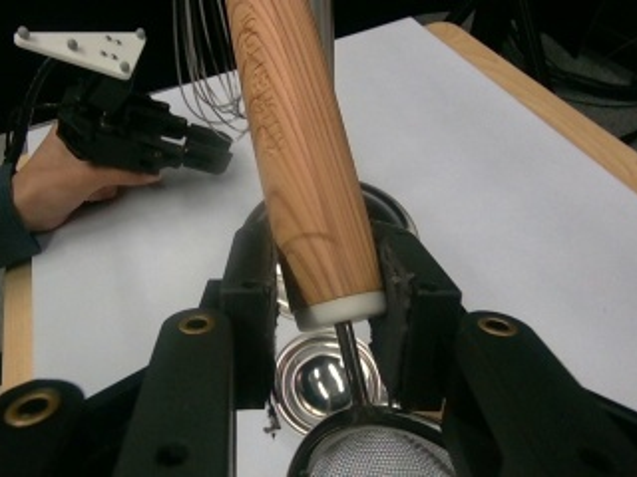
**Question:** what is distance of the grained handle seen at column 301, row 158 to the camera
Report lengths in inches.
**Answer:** 4 in

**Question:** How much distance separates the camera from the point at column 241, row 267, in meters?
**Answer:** 0.08 m

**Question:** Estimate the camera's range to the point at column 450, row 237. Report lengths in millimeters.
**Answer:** 363 mm

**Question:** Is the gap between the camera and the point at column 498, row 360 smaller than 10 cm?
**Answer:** yes

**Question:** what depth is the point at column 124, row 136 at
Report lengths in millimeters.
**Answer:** 323 mm

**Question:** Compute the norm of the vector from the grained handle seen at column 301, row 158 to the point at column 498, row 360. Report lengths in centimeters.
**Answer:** 6 cm

